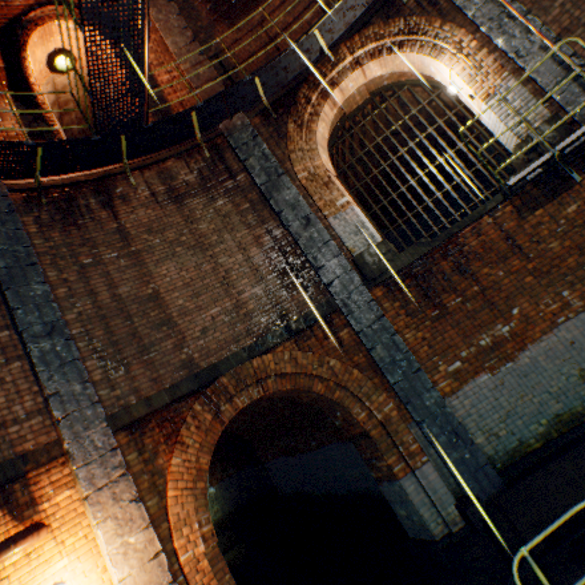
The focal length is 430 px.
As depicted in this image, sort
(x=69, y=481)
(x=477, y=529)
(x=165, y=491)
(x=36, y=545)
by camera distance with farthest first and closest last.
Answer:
(x=477, y=529), (x=165, y=491), (x=69, y=481), (x=36, y=545)

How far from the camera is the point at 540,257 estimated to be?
27.1ft

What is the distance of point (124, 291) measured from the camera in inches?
316

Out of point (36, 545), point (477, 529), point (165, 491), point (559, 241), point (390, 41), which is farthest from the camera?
point (390, 41)

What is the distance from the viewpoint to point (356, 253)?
29.7 ft

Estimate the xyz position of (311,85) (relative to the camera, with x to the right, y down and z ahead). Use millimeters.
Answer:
(442, -4894, 9660)

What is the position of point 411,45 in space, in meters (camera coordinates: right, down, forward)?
(2.56, -5.36, 8.91)

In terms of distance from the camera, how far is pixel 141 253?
8519 millimetres

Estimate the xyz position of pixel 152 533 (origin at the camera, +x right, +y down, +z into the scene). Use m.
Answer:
(-2.02, 3.41, 6.30)

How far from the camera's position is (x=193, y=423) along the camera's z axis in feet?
24.2

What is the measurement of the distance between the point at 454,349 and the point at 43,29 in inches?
447

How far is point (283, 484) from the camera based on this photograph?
56.2ft

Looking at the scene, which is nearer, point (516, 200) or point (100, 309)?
point (100, 309)

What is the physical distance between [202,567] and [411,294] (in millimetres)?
5941

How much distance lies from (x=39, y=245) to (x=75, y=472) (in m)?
4.08

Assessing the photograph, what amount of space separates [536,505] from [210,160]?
9.08m

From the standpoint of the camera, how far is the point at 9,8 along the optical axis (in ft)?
28.1

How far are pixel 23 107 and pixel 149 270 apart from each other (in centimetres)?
464

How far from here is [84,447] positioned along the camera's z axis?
6.29 meters

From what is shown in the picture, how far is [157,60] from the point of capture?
393 inches

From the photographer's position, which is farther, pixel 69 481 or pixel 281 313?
pixel 281 313

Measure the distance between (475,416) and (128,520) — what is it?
6216 mm
